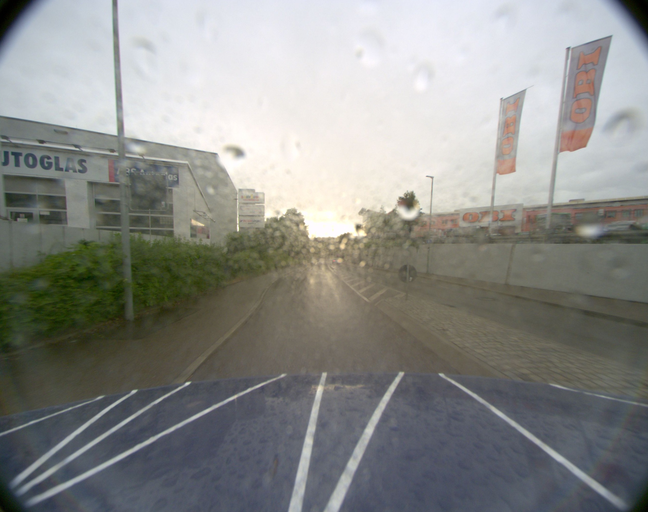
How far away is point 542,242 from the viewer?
434 inches

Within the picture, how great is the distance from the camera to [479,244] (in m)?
15.2

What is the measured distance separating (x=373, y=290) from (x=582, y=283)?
8062 mm

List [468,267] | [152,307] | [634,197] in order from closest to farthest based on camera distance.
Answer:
[152,307], [468,267], [634,197]

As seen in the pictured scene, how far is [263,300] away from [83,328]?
5.41m

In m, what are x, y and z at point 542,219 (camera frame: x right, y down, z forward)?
(10.59, -1.88, 11.10)

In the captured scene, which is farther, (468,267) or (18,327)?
(468,267)

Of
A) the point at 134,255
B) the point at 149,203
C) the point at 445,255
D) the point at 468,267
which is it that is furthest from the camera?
the point at 445,255

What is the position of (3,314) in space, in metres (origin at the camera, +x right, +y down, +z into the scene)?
(-4.35, 0.76, 3.07)

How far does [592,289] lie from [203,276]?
577 inches

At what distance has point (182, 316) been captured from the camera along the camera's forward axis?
244 inches

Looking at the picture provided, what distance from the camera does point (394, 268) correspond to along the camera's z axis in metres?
26.5

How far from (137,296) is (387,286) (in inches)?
437

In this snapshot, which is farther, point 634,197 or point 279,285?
point 634,197

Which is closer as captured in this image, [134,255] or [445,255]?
[134,255]

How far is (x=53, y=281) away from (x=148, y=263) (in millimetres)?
2247

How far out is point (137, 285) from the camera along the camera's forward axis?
18.4ft

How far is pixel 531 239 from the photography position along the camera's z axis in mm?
11393

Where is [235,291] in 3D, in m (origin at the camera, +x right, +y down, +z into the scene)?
(-4.15, 1.54, 10.55)

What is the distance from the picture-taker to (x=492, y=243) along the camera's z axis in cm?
1411

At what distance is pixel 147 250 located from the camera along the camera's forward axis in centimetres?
627

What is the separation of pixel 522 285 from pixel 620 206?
44.8 meters

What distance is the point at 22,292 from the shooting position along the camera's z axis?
11.2 ft
